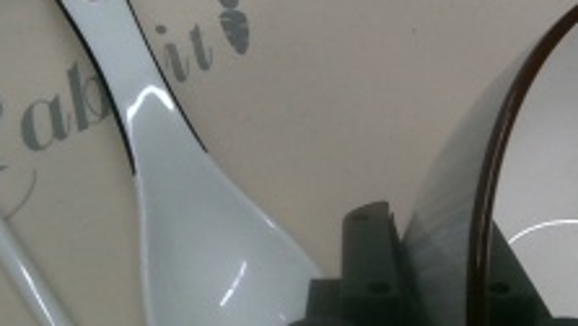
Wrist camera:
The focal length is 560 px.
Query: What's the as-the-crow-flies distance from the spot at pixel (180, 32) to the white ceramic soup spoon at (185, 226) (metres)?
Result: 0.058m
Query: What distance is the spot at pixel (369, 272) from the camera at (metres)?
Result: 0.085m
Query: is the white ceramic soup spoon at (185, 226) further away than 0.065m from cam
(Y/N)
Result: Y
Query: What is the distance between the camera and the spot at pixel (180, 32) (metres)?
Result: 0.169m
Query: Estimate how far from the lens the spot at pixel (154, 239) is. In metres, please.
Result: 0.145m
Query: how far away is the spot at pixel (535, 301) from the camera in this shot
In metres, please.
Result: 0.072m
